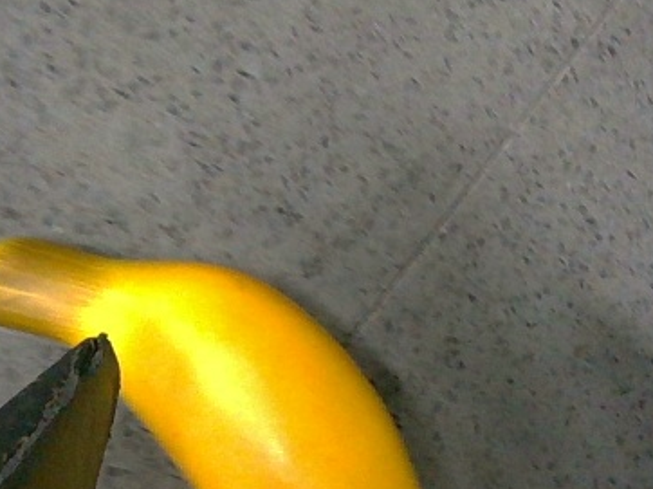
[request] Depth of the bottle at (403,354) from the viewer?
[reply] This photo doesn't show any bottle.
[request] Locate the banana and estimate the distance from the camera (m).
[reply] (275,453), 0.123 m
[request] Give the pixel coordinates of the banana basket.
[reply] The camera can't see the banana basket from here.
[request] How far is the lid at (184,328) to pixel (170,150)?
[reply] I can't spot any lid.
